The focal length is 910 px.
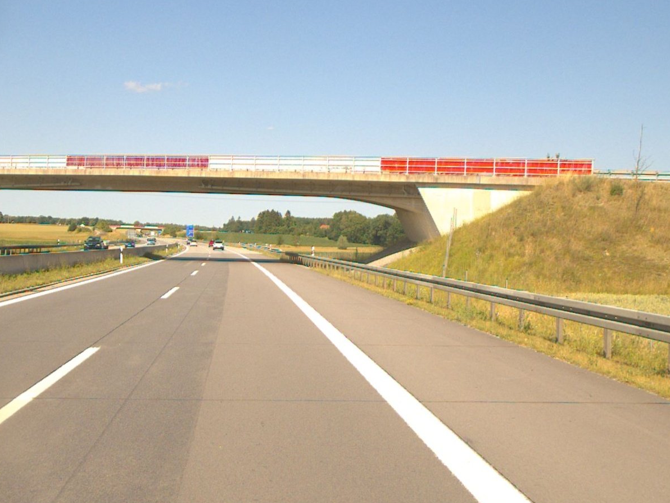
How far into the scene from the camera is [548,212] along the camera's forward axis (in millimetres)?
51645

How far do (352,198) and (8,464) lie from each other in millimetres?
63892

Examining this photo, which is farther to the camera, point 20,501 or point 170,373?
point 170,373

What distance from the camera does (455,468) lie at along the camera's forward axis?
6.55 meters

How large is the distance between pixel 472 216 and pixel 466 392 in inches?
1931

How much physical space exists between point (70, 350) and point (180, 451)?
20.5ft

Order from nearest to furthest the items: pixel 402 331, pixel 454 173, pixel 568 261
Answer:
pixel 402 331 → pixel 568 261 → pixel 454 173

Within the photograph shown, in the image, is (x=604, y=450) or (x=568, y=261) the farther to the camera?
(x=568, y=261)

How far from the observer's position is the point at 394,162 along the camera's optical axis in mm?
60468

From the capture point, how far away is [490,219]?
52812 millimetres

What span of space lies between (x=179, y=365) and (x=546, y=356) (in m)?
5.16

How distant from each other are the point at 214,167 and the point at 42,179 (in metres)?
18.3

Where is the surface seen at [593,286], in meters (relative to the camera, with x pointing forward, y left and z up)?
(43.30, -11.95, -1.55)

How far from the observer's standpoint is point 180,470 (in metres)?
6.14

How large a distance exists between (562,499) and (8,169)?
7529 centimetres

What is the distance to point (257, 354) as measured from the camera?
12.6 meters

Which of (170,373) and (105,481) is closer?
(105,481)

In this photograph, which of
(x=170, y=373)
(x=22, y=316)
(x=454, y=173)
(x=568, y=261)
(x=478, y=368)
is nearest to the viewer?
(x=170, y=373)

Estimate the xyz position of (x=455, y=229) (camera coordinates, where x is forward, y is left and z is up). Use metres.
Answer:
(55.27, -7.19, 1.28)

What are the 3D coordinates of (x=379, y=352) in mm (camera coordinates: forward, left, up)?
(13049, -621, -1367)

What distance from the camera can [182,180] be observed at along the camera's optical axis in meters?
70.1

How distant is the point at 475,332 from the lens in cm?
1627

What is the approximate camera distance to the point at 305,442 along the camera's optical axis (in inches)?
276
